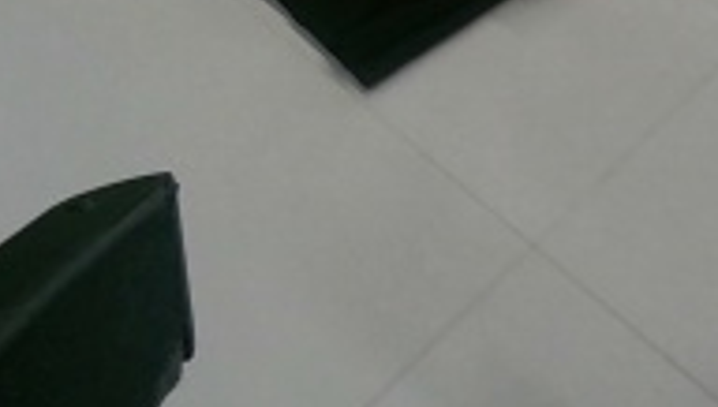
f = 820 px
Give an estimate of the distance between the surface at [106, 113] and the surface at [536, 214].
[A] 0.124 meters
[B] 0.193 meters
A
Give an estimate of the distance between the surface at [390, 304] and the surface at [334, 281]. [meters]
0.015 meters
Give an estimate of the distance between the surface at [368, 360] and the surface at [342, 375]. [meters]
0.007 meters
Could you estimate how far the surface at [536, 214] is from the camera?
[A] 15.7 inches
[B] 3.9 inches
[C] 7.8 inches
C
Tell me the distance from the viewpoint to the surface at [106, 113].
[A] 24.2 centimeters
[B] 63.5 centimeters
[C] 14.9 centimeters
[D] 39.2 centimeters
A
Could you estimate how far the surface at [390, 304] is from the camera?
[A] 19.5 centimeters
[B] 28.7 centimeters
A
